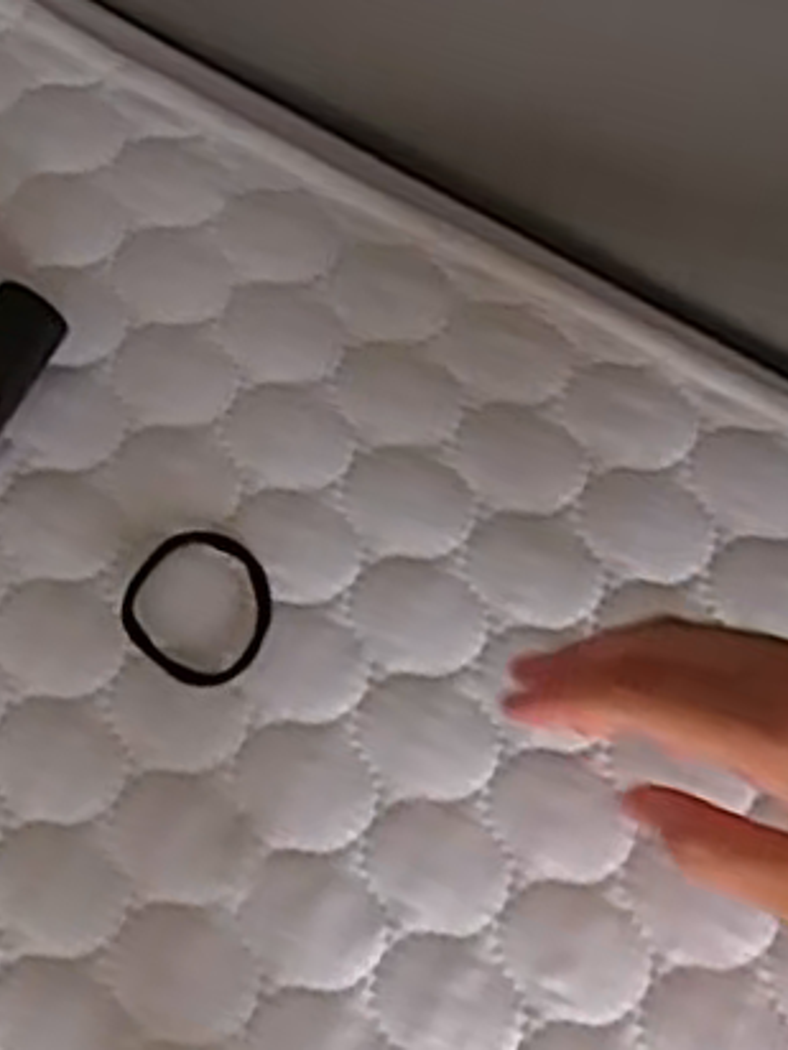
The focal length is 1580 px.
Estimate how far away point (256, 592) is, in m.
0.484
